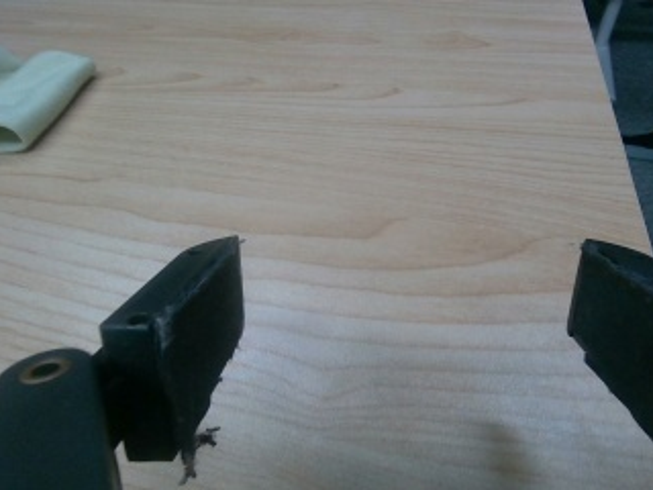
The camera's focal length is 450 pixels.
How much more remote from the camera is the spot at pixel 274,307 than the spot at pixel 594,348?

7.1cm

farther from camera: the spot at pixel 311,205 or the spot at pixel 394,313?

the spot at pixel 311,205

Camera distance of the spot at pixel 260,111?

23.6cm

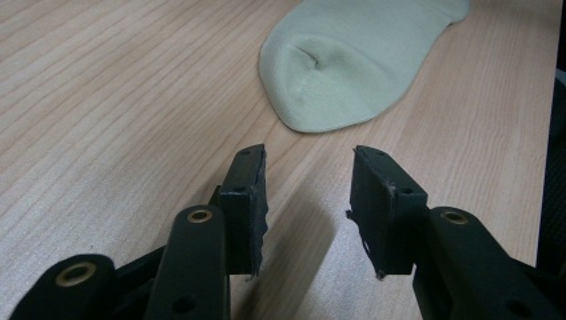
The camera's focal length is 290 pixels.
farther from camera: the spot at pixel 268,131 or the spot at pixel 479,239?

the spot at pixel 268,131

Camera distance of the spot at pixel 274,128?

12.9cm

